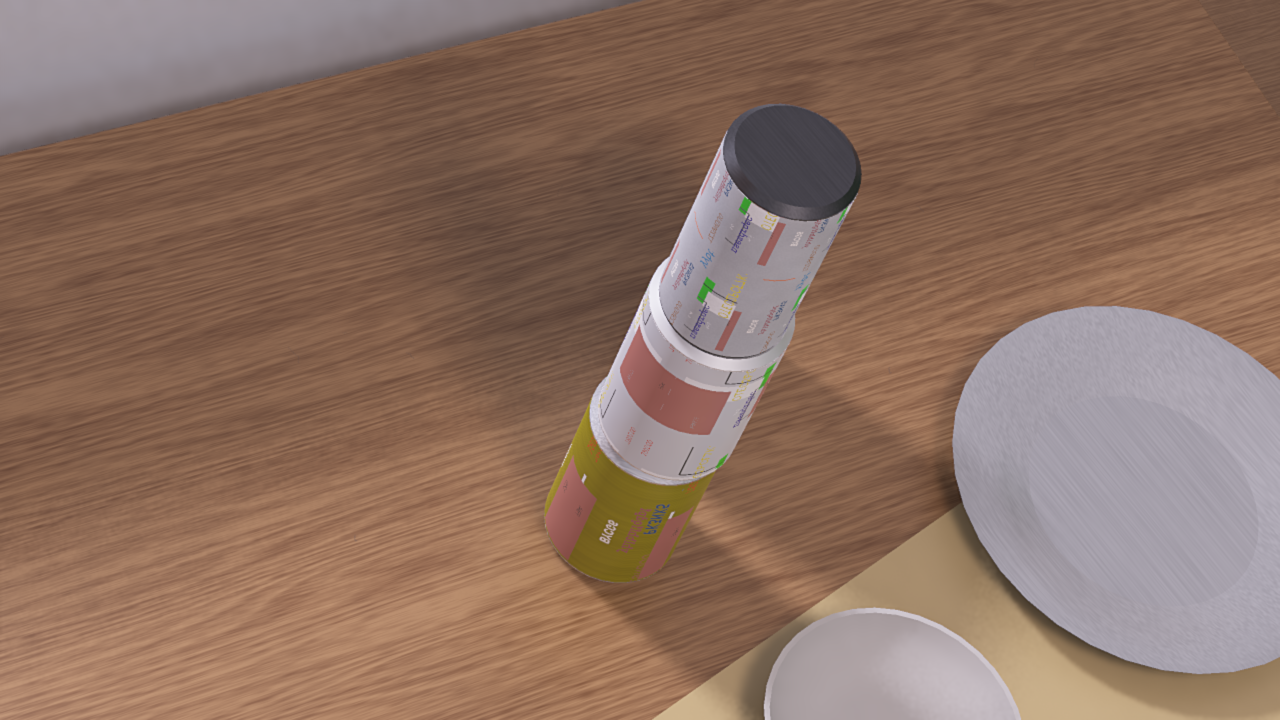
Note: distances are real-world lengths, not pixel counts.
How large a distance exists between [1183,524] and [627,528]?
0.355 meters

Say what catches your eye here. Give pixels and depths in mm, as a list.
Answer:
- can (759,230): 1486 mm

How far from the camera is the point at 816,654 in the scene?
1.732 meters

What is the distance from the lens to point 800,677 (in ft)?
5.658

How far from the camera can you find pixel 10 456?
66.73 inches

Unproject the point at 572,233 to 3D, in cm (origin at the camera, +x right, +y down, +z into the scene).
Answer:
(-3.9, -7.2, 187.0)

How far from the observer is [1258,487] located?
1886 mm

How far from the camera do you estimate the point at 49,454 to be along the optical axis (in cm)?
170.2

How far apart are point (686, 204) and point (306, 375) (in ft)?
0.872

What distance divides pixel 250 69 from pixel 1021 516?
1.706 feet

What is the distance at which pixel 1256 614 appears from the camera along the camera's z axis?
1.828 meters

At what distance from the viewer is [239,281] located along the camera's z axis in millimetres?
1793

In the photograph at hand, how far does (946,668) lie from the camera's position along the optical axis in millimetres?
1748

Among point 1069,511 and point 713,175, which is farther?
point 1069,511

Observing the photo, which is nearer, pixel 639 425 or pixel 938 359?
pixel 639 425

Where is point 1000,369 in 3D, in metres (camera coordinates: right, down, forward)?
(0.206, 0.005, 1.869)

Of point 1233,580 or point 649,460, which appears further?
point 1233,580

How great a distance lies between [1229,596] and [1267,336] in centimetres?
19.8
